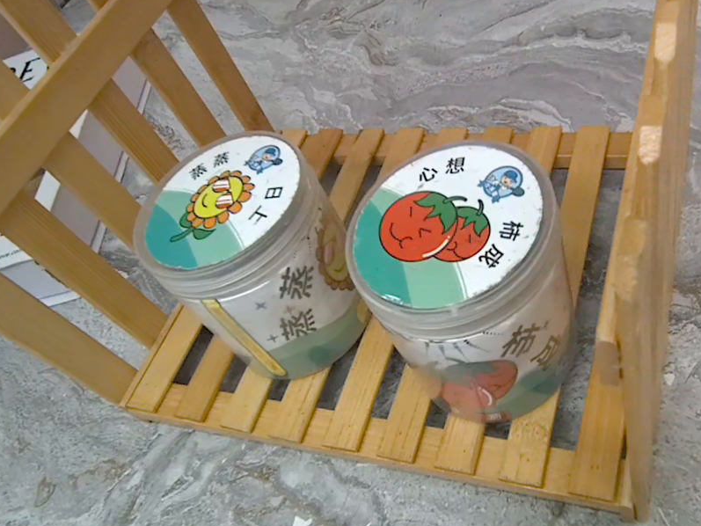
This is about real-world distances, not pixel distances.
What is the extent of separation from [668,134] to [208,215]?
202 mm

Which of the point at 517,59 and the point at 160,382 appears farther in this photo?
the point at 517,59

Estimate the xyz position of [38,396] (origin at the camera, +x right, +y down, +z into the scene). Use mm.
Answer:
(-196, 85, 441)

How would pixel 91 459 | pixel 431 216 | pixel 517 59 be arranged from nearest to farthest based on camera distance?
pixel 431 216, pixel 91 459, pixel 517 59

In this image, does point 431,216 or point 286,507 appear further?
point 286,507

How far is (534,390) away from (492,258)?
72mm

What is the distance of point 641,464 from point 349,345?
0.17m

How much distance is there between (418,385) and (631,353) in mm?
171

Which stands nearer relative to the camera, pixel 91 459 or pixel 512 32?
pixel 91 459

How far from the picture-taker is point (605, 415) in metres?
0.24

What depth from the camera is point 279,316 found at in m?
0.29

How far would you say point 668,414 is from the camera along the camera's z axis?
0.816 feet

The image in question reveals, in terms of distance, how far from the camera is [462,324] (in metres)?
0.20

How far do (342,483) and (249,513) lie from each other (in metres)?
0.05

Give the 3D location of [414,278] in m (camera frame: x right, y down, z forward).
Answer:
(0.025, 0.006, 0.217)

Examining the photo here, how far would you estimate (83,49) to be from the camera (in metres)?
0.34

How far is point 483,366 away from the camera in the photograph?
0.741 ft

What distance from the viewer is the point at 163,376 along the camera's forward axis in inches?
14.54

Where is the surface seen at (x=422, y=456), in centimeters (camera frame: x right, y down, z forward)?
(3.5, 8.6, 27.3)

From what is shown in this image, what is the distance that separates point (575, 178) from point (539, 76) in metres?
0.13

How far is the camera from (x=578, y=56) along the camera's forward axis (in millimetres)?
424

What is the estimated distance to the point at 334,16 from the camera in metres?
0.59

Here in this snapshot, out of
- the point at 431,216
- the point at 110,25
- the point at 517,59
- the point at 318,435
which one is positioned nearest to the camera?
the point at 431,216
